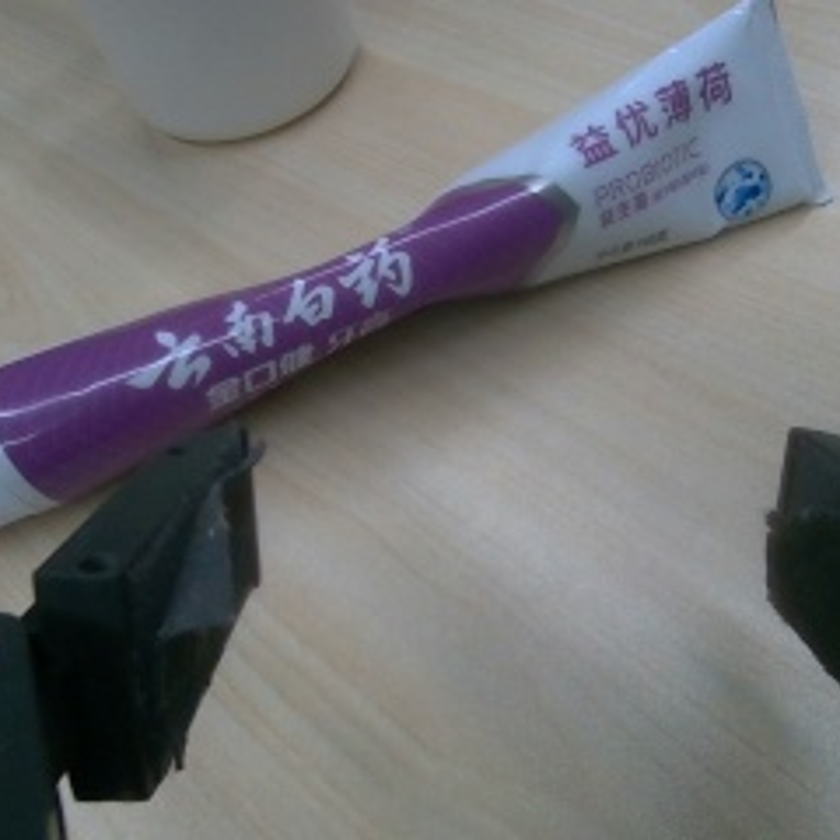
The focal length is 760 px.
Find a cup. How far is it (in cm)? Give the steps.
Location: (225, 64)
Edge pixels: (113, 70), (344, 70)
Size in the image = 344 - 113 = 231 px
Actual size: about 6.1 cm
Distance from the camera = focal length * actual size / size in the image = 760 * 6.1 / 231 = 20.1 cm
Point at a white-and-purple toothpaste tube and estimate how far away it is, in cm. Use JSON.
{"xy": [677, 155], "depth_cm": 14.9}
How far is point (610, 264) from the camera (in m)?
0.158
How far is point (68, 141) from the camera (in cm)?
22.8
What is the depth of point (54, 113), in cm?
23.7
